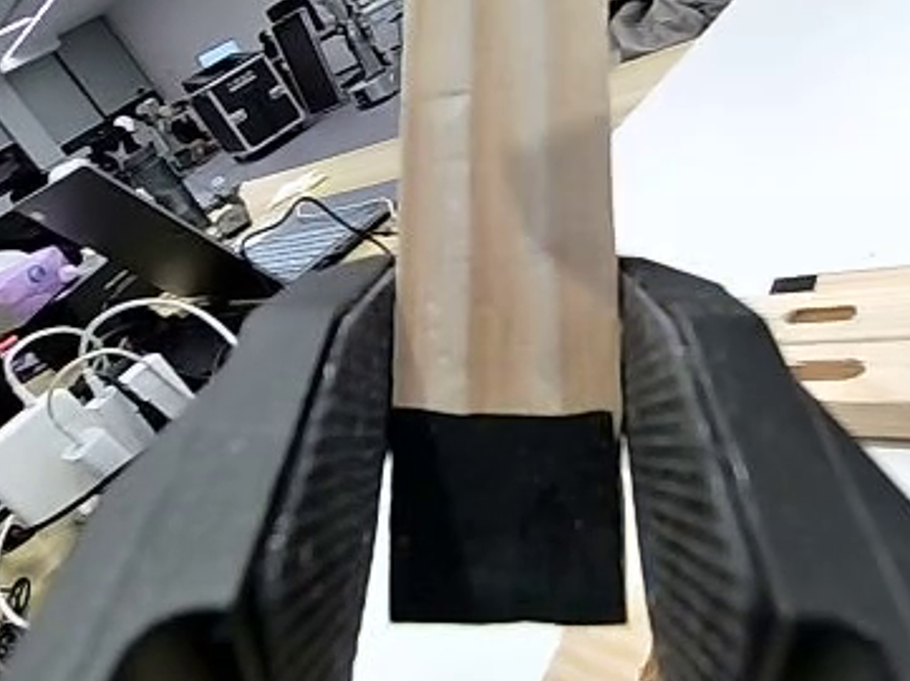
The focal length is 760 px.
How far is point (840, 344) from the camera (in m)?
0.32
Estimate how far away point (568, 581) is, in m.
0.09
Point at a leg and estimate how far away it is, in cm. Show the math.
Pixel: (502, 11)
Endpoints: (403, 130), (609, 127)
Apparent size = √((609 − 403)² + (130 − 127)²) = 206 px
Real size ≈ 2.7 cm
Depth = focal length × real size ÷ apparent size = 760 × 2.7 ÷ 206 = 10.0 cm
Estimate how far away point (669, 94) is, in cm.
75.0
